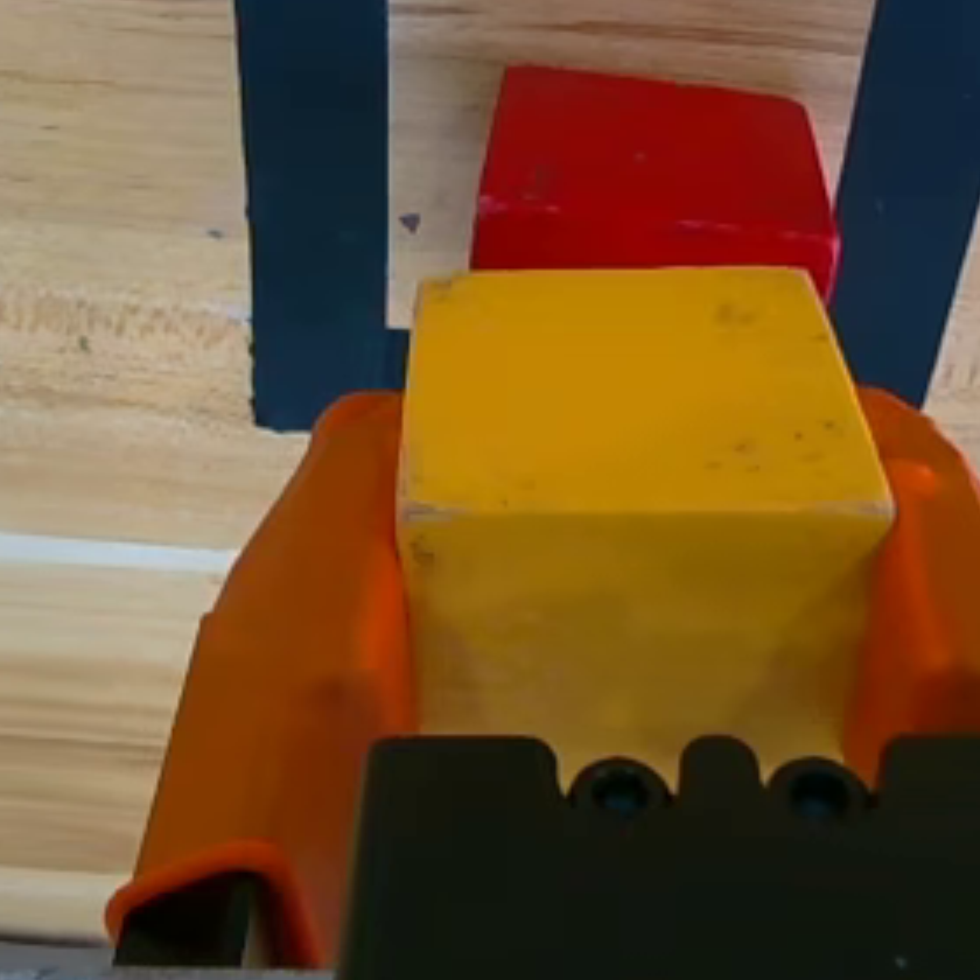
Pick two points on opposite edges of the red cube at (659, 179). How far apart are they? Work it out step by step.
Physical size ~ 3.9 cm
Endpoints: (486, 164), (827, 195)
Size in pixels = sqrt((827 - 486)**2 + (195 - 164)**2) = 342 px
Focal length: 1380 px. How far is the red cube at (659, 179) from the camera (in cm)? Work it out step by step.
Depth = focal length * physical size / size in pixels = 1380 * 3.9 / 342 = 15.7 cm
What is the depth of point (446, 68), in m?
0.181
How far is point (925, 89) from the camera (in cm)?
18.0
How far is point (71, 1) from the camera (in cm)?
17.7
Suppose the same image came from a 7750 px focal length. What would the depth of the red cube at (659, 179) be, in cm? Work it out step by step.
Depth = focal length * physical size / size in pixels = 7750 * 3.9 / 342 = 88.4 cm
